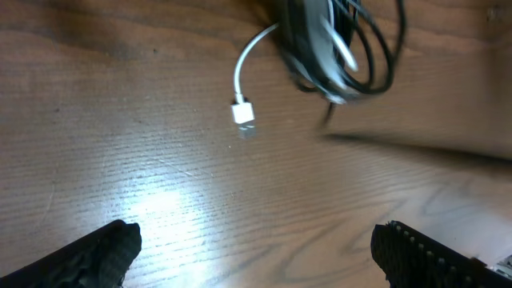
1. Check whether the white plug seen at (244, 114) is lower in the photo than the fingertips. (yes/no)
no
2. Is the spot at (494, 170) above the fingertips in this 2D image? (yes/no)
yes
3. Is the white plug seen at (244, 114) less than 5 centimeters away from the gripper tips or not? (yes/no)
no
